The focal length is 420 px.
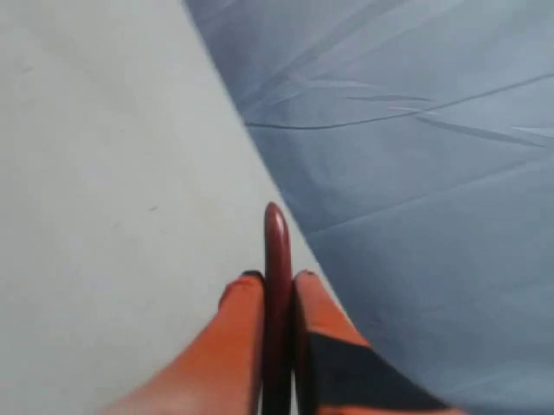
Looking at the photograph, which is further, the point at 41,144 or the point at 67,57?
the point at 67,57

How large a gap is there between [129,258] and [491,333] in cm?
73.5

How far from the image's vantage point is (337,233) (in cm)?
75.7

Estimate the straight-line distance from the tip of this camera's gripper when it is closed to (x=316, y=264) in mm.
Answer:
538

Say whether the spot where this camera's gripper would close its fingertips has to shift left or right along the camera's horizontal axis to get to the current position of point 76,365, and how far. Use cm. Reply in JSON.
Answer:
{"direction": "left", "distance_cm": 11.3}

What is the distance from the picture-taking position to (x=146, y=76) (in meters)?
0.39

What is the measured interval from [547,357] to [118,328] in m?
0.83

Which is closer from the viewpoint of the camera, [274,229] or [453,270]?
[274,229]

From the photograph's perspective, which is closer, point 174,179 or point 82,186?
point 82,186

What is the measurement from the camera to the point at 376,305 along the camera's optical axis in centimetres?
82.0

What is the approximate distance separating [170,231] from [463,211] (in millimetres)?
507

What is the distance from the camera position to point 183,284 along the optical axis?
345 millimetres

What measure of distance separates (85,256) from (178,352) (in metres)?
0.10

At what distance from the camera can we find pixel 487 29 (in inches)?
21.51

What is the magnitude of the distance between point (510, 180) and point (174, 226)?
1.703ft

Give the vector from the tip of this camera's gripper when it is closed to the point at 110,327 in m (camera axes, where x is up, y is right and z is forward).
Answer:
(-0.055, -0.105, 0.150)

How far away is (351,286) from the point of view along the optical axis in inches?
31.84

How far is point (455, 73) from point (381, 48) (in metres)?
0.11

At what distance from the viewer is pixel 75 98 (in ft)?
0.98

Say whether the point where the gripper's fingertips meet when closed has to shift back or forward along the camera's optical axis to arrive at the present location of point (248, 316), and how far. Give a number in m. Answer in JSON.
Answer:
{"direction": "back", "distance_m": 0.030}

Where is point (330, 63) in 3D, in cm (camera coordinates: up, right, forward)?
(18.0, 7.8, 61.5)

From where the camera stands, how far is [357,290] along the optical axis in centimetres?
81.1

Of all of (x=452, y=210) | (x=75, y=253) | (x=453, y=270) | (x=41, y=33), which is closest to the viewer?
(x=75, y=253)

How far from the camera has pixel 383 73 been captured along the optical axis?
23.78 inches

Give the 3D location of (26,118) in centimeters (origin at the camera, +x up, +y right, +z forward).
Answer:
(4.2, -14.9, 25.8)

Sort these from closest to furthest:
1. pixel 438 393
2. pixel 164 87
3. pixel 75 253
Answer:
pixel 75 253
pixel 164 87
pixel 438 393

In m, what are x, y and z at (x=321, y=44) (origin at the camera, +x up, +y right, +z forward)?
(0.204, 0.064, 0.605)
